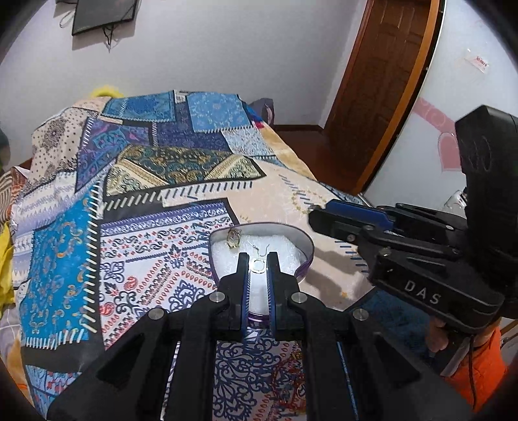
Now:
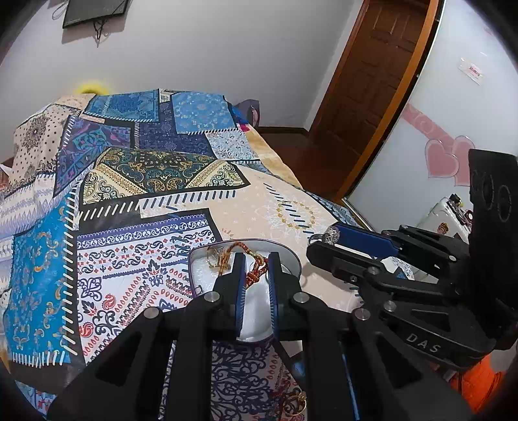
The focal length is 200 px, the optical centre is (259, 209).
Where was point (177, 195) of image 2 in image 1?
[197, 186]
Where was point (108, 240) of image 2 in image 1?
[131, 227]
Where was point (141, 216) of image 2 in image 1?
[163, 205]
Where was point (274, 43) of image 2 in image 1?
[284, 41]
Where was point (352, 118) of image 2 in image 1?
[365, 114]
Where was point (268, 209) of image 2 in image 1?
[283, 197]
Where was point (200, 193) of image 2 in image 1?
[219, 184]
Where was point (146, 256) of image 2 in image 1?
[167, 241]
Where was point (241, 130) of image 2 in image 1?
[256, 128]
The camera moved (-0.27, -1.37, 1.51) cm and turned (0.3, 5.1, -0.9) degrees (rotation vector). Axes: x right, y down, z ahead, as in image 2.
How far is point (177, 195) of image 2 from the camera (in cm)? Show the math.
Match in image 1: (197, 186)
Lens distortion: small
Without the rotation = (197, 186) rotated by (-0.3, -5.1, 0.9) degrees = (177, 185)
Disparity in y = 185 - 195 = -10 px
Pixels from centre = 185 - 209 = -24 px
Depth = (focal length * move down - pixels from centre * move ahead) / disparity = (200 * (-1.37) - (-24) * 1.51) / (-10) = (-274 - (-36.24)) / (-10) = -237.76 / (-10) = 23.8 cm
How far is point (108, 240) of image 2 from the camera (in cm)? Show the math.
Match in image 1: (131, 227)
Lens distortion: too large to triangulate
Depth: about 16.6 cm
